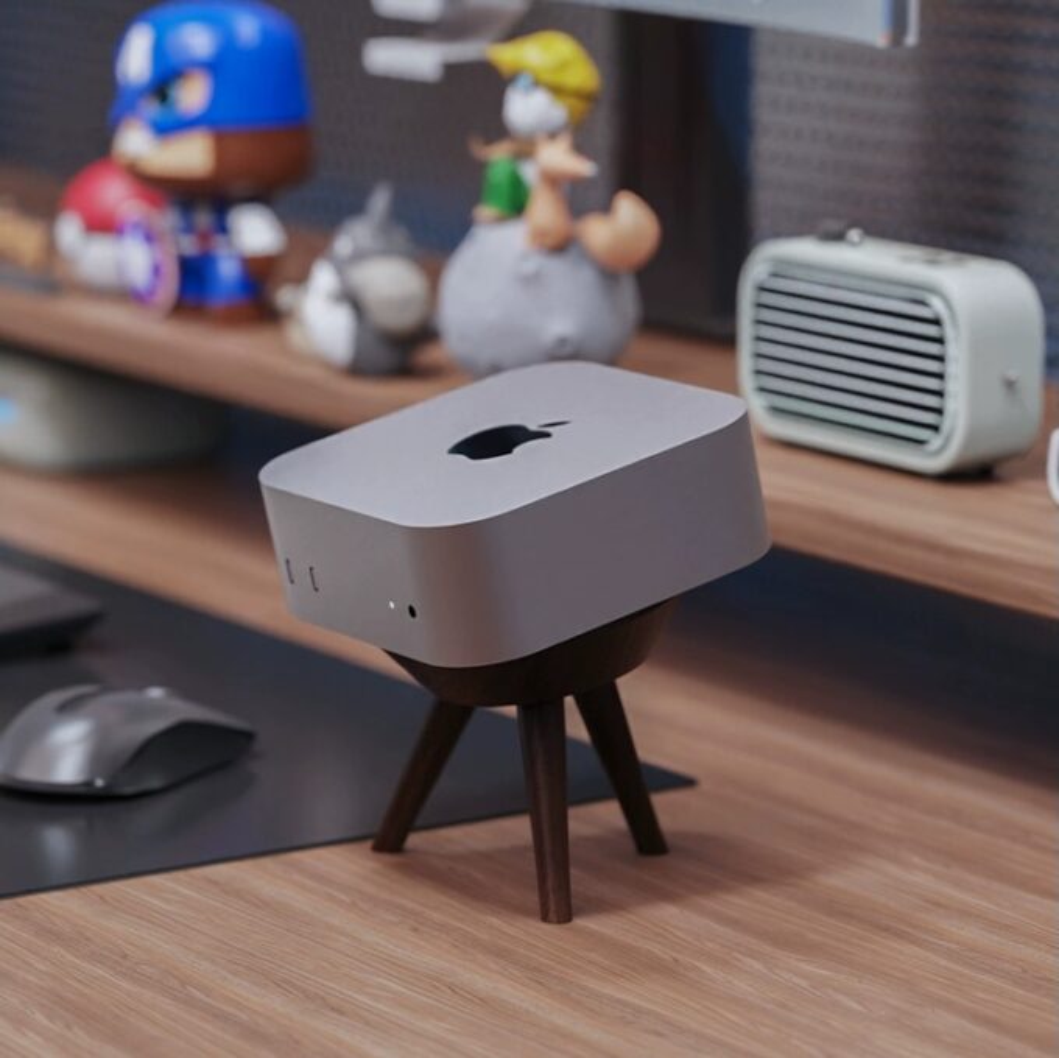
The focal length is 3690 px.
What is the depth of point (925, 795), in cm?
135.5
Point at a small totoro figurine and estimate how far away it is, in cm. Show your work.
Location: (362, 295)
Opposite edges: (338, 366), (391, 187)
Size in the image = √((391 − 338)² + (366 − 187)²) = 187 px
Actual size ≈ 8.2 cm
Depth = focal length × actual size / size in the image = 3690 × 8.2 / 187 = 161.8 cm
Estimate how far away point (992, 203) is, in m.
1.68
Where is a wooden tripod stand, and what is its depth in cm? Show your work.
Location: (541, 740)
Opposite edges: (376, 849), (668, 610)
Size in the image = √((668 − 376)² + (849 − 610)²) = 377 px
Actual size ≈ 12.7 cm
Depth = focal length × actual size / size in the image = 3690 × 12.7 / 377 = 124.3 cm
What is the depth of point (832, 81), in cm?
175.7
